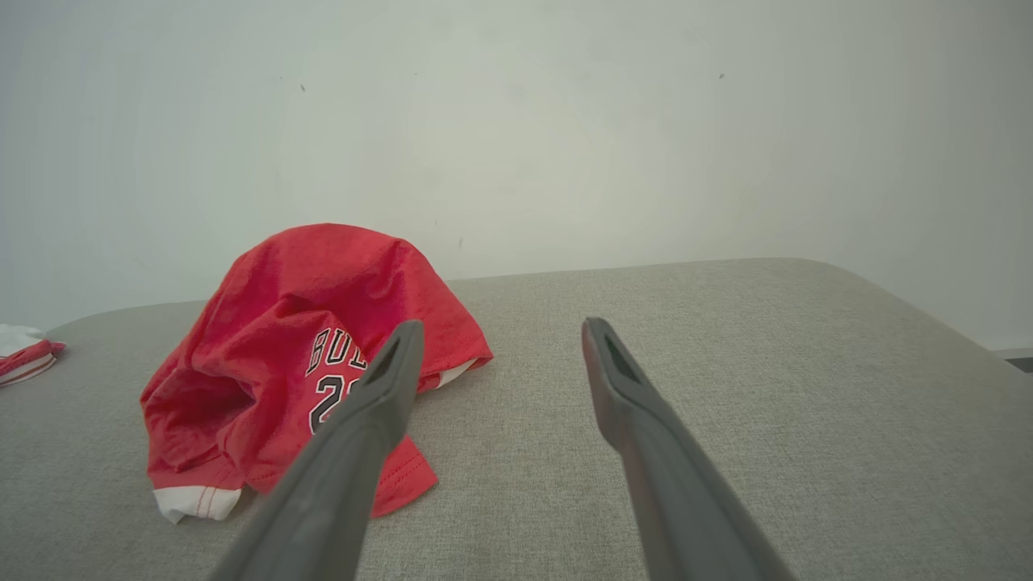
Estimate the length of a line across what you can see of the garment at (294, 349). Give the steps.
Physical span: about 19.4 cm
Endpoints: (150, 435), (431, 268)
Apparent span = sqrt((431 - 150)^2 + (435 - 268)^2) = 327 px
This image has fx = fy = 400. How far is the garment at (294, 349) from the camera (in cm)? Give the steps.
Depth = focal length * physical span / apparent span = 400 * 19.4 / 327 = 23.7 cm
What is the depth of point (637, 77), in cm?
52.2
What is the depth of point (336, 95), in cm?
55.1
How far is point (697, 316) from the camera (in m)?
0.352
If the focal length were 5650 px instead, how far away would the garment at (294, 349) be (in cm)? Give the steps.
Depth = focal length * physical span / apparent span = 5650 * 19.4 / 327 = 335.2 cm
